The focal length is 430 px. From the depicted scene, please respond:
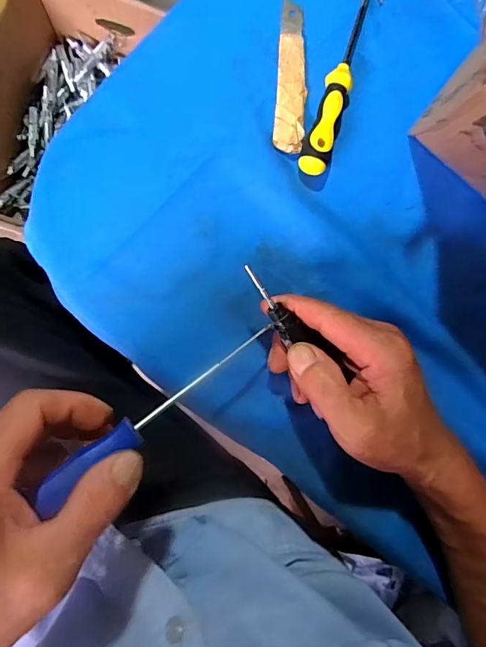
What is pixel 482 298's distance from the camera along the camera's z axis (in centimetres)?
34.4

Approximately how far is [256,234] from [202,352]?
0.317 feet

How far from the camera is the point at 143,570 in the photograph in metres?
0.305

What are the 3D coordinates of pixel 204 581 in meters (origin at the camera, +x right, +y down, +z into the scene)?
(-0.027, 0.179, 0.303)

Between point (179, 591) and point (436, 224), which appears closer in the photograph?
point (179, 591)

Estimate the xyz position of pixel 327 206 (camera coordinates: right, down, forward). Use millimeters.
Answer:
(64, -90, 327)

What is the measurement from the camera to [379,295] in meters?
0.329

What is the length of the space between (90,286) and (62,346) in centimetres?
6.9

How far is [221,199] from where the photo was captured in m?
0.317

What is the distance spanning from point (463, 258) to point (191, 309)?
219 millimetres

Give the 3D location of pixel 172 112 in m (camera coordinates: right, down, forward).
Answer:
(-0.052, -0.156, 0.314)

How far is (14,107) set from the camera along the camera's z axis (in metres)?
0.810

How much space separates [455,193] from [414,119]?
6.7 cm

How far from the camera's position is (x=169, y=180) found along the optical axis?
0.312m

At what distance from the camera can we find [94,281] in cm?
30.5

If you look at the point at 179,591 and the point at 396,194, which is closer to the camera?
the point at 179,591

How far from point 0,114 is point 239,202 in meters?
0.696

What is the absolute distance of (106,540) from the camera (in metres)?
0.314

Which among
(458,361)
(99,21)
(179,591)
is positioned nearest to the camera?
(179,591)

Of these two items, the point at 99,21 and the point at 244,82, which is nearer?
the point at 244,82

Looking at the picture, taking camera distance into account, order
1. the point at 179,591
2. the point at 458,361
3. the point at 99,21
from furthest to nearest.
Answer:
the point at 99,21
the point at 458,361
the point at 179,591

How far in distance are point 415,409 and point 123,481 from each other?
0.172 m

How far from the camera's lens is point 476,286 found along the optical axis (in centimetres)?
34.5
